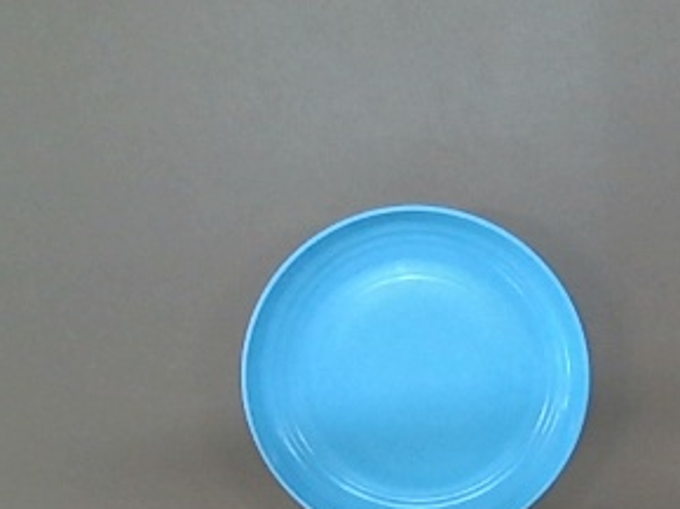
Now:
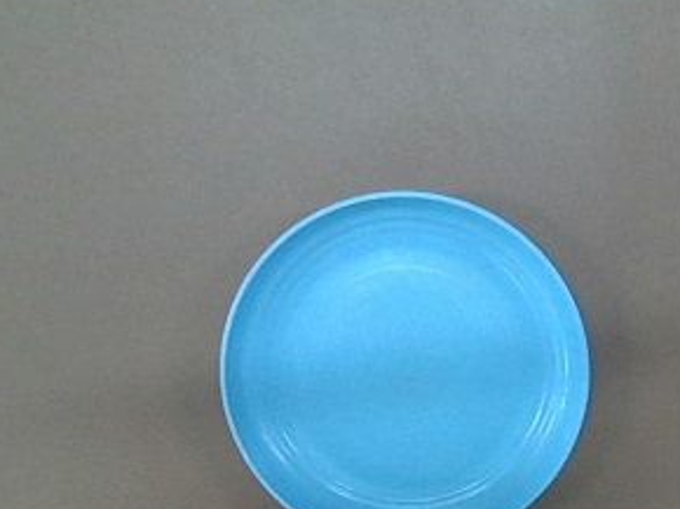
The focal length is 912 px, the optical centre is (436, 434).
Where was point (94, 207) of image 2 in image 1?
[125, 220]
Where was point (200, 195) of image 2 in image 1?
[224, 210]
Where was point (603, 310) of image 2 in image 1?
[603, 320]
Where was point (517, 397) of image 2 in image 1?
[521, 402]
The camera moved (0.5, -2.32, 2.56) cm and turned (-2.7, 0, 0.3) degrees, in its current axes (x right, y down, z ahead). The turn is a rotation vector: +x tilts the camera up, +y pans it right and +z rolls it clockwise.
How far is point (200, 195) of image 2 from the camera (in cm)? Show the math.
Same point in image 1: (224, 210)
Lens distortion: small
Without the rotation = (224, 210) rotated by (2.7, 0, -0.3) degrees = (220, 165)
Disparity in y = 165 - 195 = -30 px
Pixels from centre = 165 - 434 = -269 px
Depth = (focal length * move down - pixels from centre * move ahead) / disparity = (912 * (-2.32) - (-269) * 2.56) / (-30) = (-2115.84 - (-688.64)) / (-30) = -1427.2 / (-30) = 47.6 cm
